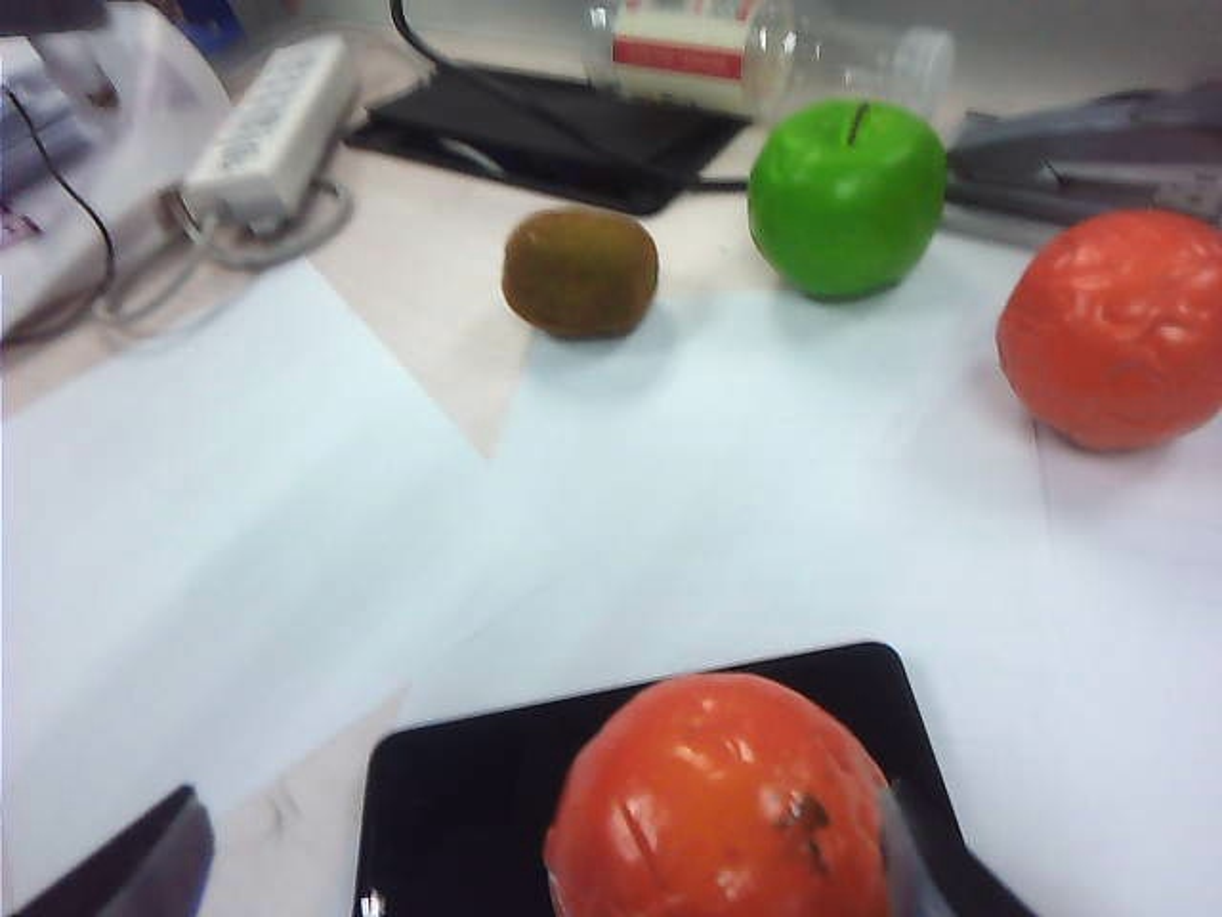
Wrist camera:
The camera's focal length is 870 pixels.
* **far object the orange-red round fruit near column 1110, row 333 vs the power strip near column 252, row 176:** power strip
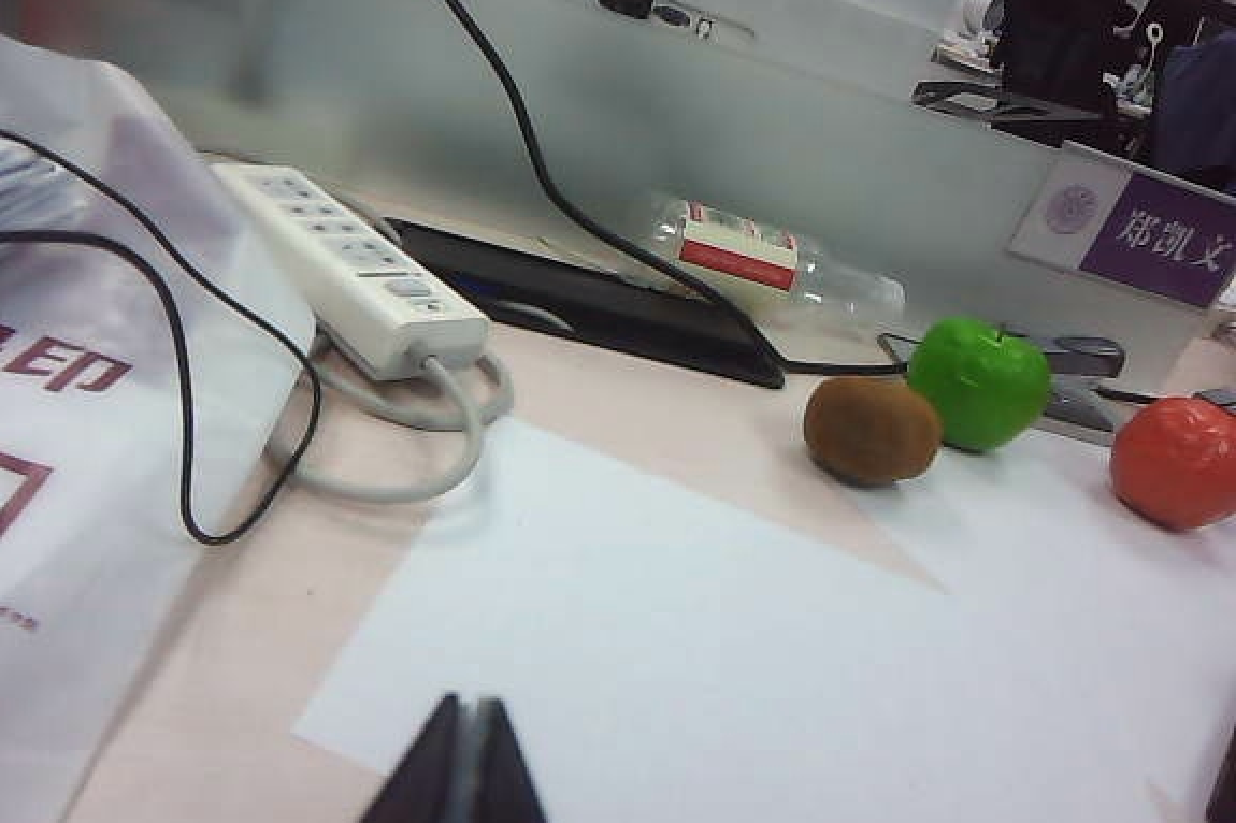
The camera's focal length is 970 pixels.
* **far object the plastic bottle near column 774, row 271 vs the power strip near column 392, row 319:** plastic bottle
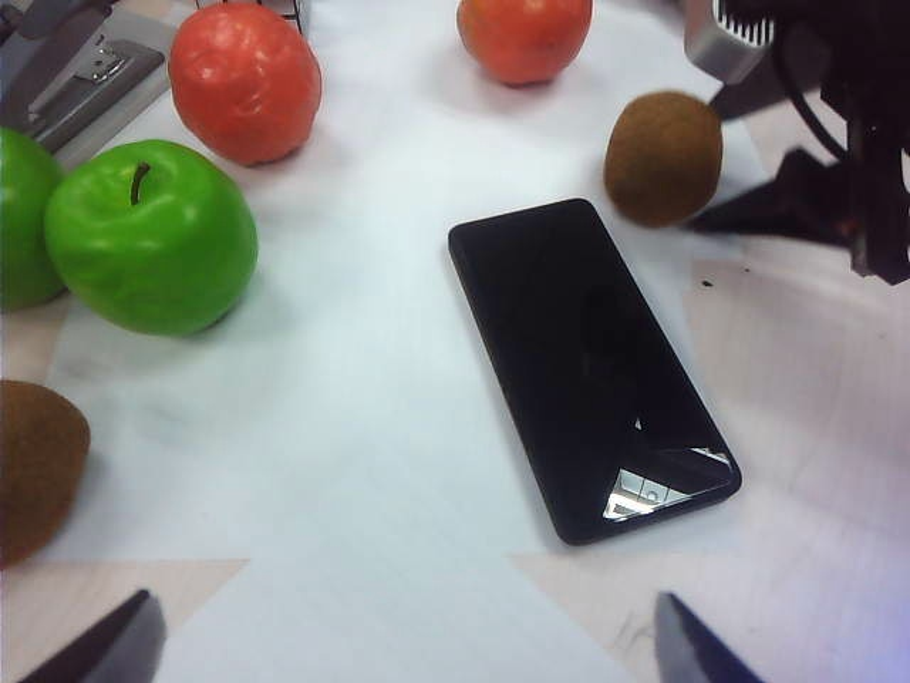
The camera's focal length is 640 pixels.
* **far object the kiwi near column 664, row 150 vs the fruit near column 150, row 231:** kiwi
